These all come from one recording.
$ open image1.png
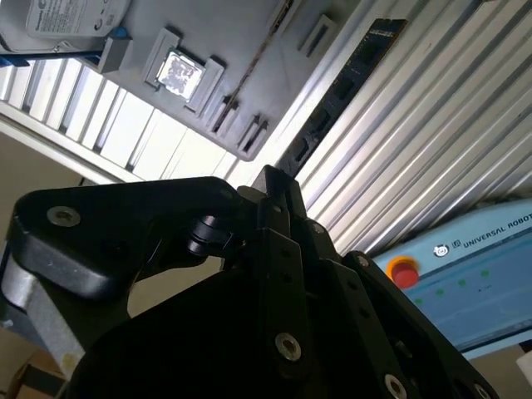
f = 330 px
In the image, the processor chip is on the left.
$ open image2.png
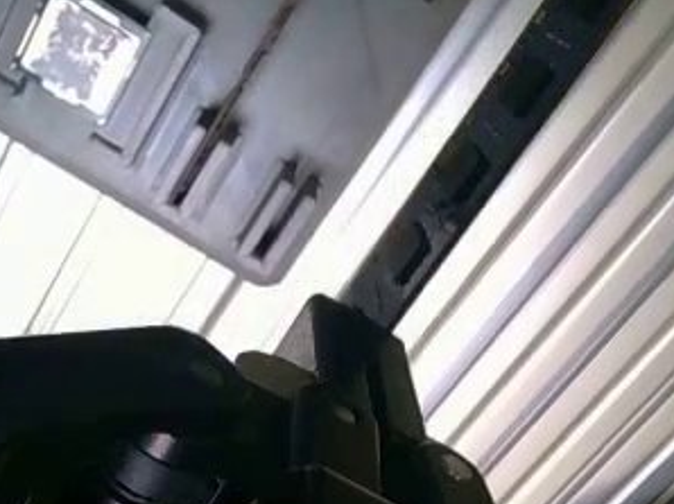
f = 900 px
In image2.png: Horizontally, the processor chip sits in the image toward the left.
